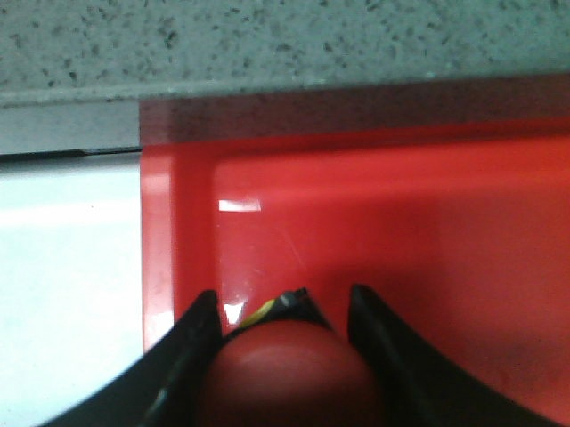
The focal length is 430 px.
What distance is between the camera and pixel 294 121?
0.453 ft

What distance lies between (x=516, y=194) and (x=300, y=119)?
116 millimetres

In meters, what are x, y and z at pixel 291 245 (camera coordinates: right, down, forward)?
(0.002, 0.018, 0.192)

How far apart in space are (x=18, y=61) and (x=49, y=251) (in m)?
0.108

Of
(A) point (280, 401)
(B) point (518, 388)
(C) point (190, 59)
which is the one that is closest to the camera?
(A) point (280, 401)

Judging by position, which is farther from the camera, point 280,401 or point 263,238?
point 263,238

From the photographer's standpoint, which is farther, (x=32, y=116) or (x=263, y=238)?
(x=263, y=238)

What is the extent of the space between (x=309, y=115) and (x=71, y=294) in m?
0.133

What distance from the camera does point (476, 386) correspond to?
0.230 ft

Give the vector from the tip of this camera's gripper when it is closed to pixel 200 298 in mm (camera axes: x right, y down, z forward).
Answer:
(-22, -9, -9)

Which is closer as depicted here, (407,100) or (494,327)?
(407,100)

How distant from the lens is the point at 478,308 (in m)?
0.188

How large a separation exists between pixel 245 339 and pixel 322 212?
0.367 feet

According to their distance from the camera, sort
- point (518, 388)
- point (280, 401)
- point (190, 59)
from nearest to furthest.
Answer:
point (280, 401), point (190, 59), point (518, 388)

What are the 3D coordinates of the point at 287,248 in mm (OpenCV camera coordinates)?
(0, 20, 192)

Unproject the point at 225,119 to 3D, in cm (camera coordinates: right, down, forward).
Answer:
(-1.9, -2.5, 13.1)

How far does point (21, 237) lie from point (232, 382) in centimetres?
15.6

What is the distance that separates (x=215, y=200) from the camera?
0.636 feet

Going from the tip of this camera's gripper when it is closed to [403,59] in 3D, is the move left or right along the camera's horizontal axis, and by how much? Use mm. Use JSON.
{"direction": "right", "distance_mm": 28}

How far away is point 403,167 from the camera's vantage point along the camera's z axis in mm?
195

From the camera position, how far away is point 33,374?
0.185 m

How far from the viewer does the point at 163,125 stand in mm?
135

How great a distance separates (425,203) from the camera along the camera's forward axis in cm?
19.4

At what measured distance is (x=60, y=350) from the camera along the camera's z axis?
18.6 centimetres

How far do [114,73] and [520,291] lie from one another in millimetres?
178

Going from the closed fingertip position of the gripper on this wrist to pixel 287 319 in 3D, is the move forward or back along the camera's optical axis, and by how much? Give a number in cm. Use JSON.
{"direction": "back", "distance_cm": 2.5}

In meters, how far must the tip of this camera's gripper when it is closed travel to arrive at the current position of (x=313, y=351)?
0.034
